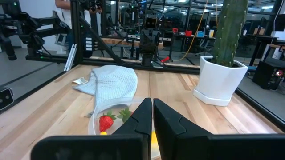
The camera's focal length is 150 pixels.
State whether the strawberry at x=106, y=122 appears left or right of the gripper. left
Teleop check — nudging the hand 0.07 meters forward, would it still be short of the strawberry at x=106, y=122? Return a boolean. true
